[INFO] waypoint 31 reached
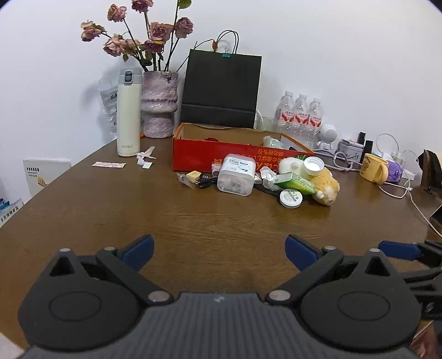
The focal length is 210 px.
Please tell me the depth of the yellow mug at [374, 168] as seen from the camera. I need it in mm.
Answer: It's 533 mm away.
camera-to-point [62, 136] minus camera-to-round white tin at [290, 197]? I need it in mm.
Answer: 421 mm more distance.
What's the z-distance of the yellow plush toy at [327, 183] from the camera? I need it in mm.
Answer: The yellow plush toy at [327, 183] sits about 350 mm away.
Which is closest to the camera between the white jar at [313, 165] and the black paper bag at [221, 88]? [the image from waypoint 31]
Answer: The white jar, by the look of it.
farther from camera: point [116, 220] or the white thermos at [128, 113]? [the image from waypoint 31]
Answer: Farther: the white thermos at [128, 113]
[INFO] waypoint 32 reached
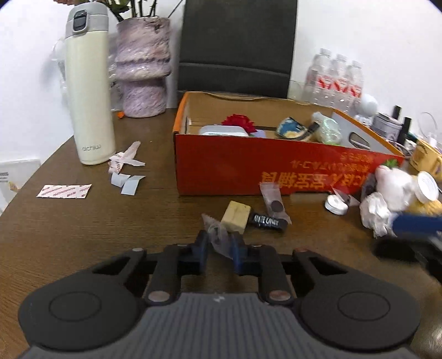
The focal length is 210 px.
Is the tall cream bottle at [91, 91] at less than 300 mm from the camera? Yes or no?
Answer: Yes
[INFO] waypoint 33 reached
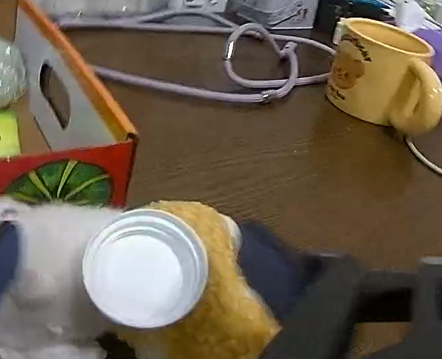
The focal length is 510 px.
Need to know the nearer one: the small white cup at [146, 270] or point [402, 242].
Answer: The small white cup at [146, 270], it seems.
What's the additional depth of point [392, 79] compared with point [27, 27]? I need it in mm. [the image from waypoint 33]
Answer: 89 mm, approximately.
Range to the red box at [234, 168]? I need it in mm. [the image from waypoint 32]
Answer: Depth: 201 mm.
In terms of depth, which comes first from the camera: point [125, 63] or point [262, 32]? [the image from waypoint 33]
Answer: Point [125, 63] is nearer.
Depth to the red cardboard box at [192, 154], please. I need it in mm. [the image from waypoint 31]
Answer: 424 mm.
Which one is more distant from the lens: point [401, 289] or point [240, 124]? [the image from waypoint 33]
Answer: That's point [240, 124].
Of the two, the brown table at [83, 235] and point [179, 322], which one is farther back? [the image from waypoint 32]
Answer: The brown table at [83, 235] is farther.
